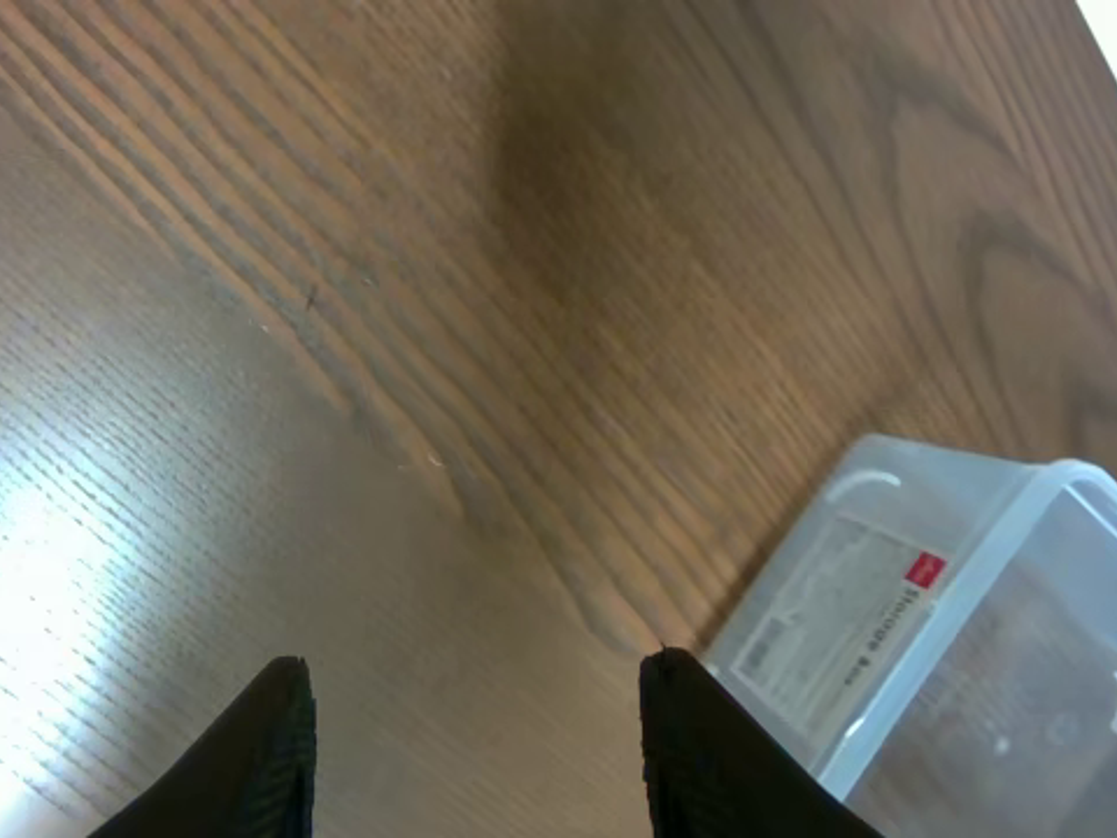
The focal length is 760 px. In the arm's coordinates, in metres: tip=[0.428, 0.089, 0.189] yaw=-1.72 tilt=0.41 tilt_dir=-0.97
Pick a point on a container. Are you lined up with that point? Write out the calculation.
Container: at (1022, 629)
Going straight down, the gripper lands at: (350, 420)
Error right in the image ~ 0.344 m
Error up in the image ~ -0.127 m
Image right, in the arm's axes = (cos(yaw), sin(yaw)) = (cos(-1.72), sin(-1.72)) = (-0.149, -0.989)
Image up, in the arm's axes = (-sin(yaw), cos(yaw)) = (0.989, -0.149)
Move = error right * image right + error up * image up = 0.344 * (-0.149, -0.989) + (-0.127) * (0.989, -0.149) = (-0.177, -0.321) m
Goal = tip + move = (0.428, 0.089) + (-0.177, -0.321) = (0.251, -0.232) m
Length of the move = sqrt((-0.177)**2 + (-0.321)**2) = 0.367 m
Lined up (within 0.02 m)? 0.367 >= 0.02, so no
